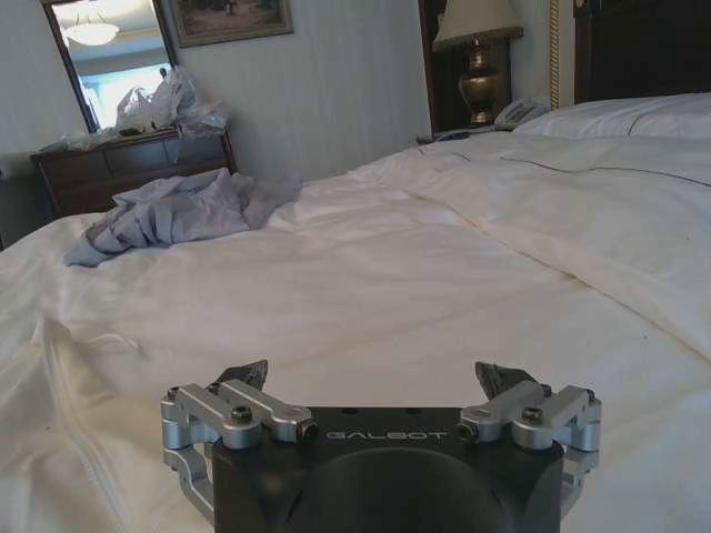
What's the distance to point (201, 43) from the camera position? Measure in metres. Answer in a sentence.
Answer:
Relative to the camera, point (201, 43) sits at a depth of 3.0 m.
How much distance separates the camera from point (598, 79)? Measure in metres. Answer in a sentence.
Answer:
Measured from the camera, point (598, 79) is 1.7 m away.
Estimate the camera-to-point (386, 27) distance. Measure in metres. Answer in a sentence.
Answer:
In camera coordinates, point (386, 27) has a depth of 3.2 m.
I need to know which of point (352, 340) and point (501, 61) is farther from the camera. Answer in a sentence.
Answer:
Comparing how far point (352, 340) and point (501, 61) are from the camera, the farther is point (501, 61).
